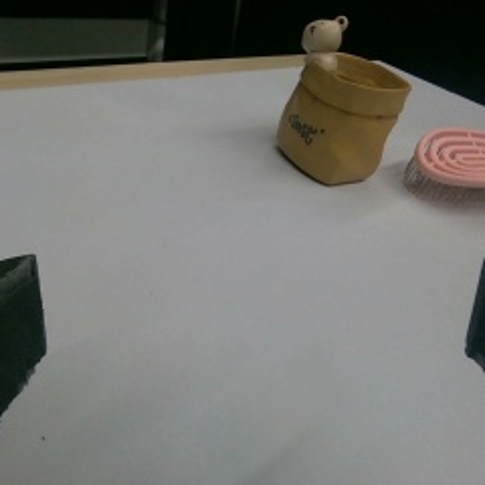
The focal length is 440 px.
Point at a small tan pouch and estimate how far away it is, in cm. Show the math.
Position in the image: (342, 120)
Endpoints: (298, 85), (393, 126)
Apparent size = sqrt((393 - 298)^2 + (126 - 85)^2) = 103 px
True size: about 7.4 cm
Distance from the camera = focal length * true size / apparent size = 440 * 7.4 / 103 = 31.6 cm
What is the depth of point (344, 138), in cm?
30.8
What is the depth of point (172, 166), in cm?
31.6
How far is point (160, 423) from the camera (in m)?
0.167
